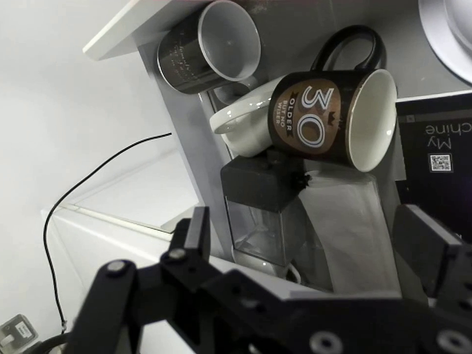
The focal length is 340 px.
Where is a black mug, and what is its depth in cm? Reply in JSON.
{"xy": [209, 48], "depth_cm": 37.0}
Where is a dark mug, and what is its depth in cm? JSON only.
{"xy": [331, 114], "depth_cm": 27.9}
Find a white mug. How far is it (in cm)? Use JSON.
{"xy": [240, 122], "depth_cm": 38.7}
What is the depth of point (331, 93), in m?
0.284
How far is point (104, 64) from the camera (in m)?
1.047
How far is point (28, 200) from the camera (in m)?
0.933
